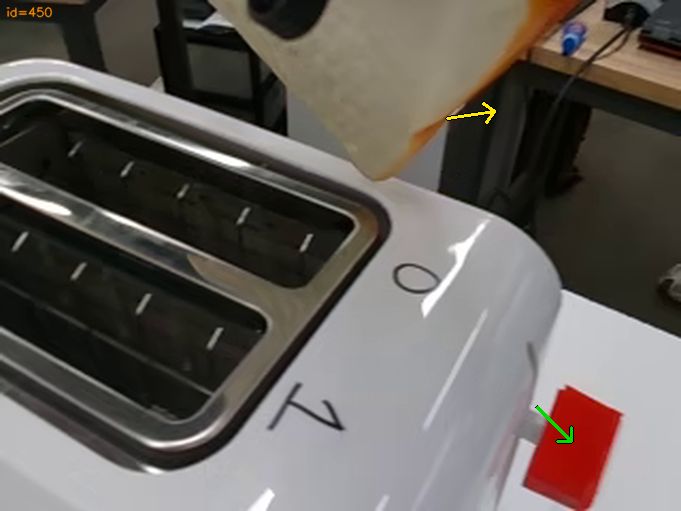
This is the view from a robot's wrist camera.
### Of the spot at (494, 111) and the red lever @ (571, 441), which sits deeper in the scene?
The spot at (494, 111) is the farther one.

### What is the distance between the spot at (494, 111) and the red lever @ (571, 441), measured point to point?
Around 103.8 centimeters, point to point.

